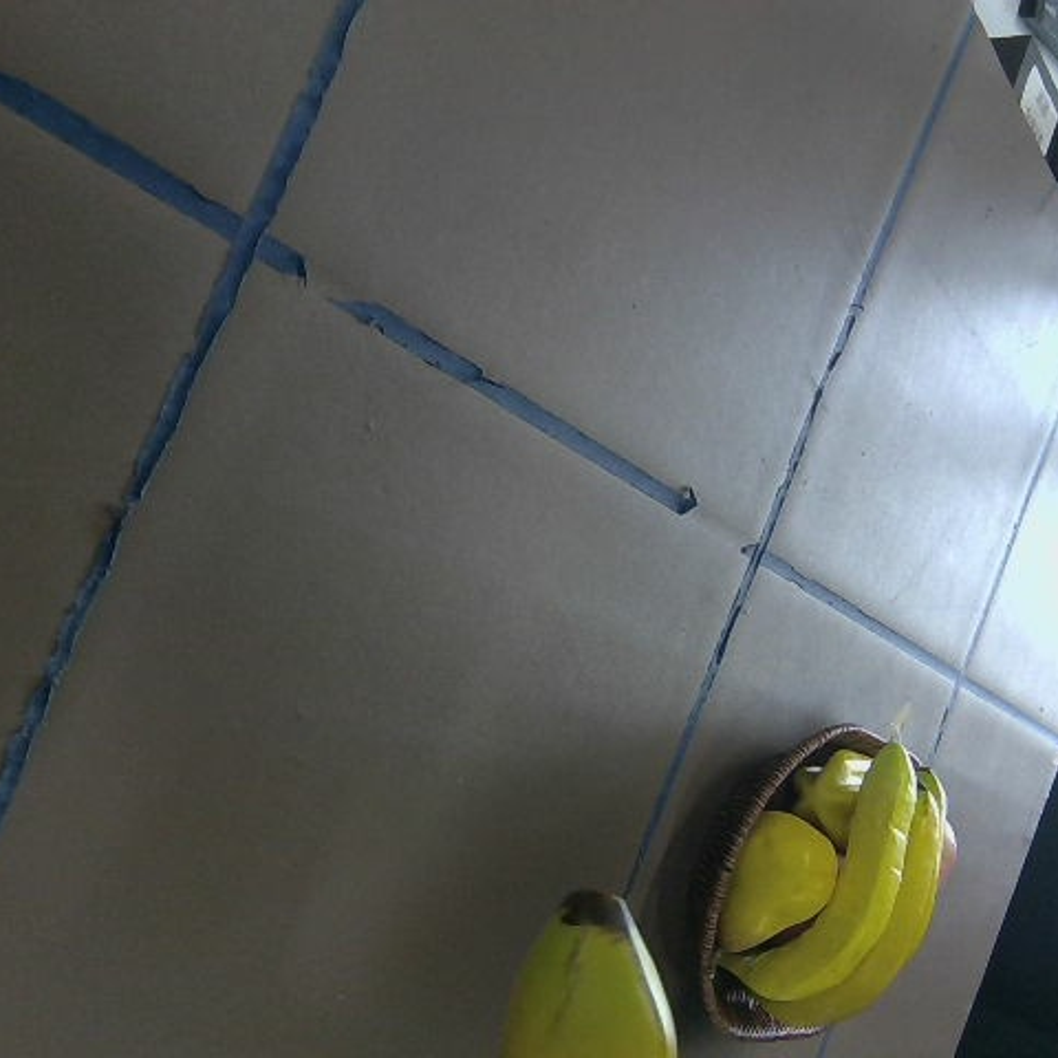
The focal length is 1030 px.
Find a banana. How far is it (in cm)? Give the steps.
Location: (825, 953)
Opposite edges: (763, 996), (916, 797)
Size in the image = √((916 - 763)² + (996 - 797)²) = 251 px
True size ≈ 16.2 cm
Distance from the camera = focal length · true size / size in the image = 1030 · 16.2 / 251 = 66.5 cm
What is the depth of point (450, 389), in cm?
44.8
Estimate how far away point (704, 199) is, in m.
0.538
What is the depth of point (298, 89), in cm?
36.8
